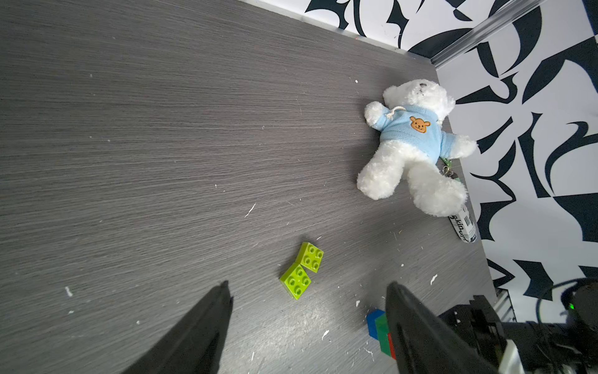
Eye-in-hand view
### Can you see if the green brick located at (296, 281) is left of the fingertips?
Yes.

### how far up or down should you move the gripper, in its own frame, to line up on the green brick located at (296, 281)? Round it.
Down: 16 centimeters.

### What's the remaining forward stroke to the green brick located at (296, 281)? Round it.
14 centimeters.

